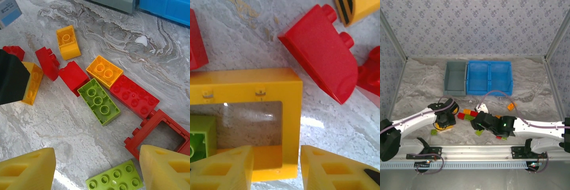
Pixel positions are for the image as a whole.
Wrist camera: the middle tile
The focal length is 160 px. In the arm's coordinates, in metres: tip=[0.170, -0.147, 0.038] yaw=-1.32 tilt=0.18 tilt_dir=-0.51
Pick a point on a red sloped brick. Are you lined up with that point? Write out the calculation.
Red sloped brick: at (320, 67)
Spot straight below the gripper: (272, 129)
Error right in the image ~ 0.021 m
Error up in the image ~ 0.051 m
Image right, in the arm's axes = (cos(yaw), sin(yaw)) = (cos(-1.32), sin(-1.32)) = (0.248, -0.969)
Image up, in the arm's axes = (-sin(yaw), cos(yaw)) = (0.969, 0.248)
Move = error right * image right + error up * image up = 0.021 * (0.248, -0.969) + 0.051 * (0.969, 0.248) = (0.055, -0.008) m
Target = tip + move = (0.170, -0.147) + (0.055, -0.008) = (0.225, -0.155) m
Length of the move = sqrt(0.055**2 + (-0.008)**2) = 0.056 m
Lined up (within 0.02 m)? 0.056 >= 0.02, so no
